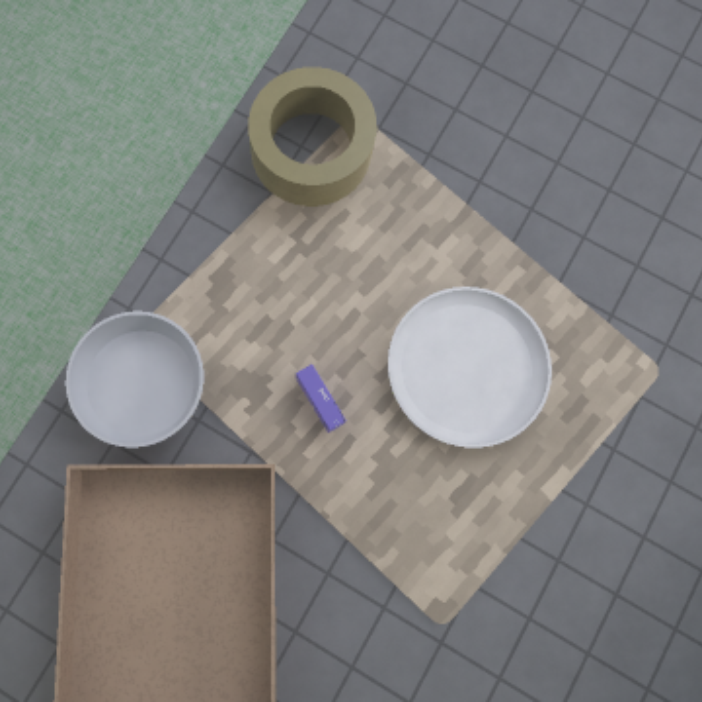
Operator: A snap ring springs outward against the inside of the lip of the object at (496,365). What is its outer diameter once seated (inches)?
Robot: 5.4 inches
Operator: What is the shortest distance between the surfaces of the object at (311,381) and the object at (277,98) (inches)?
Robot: 6.1 inches
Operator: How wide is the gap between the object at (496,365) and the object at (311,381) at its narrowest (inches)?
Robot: 1.9 inches
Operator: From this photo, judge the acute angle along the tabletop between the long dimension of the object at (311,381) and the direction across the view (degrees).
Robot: 59 deg
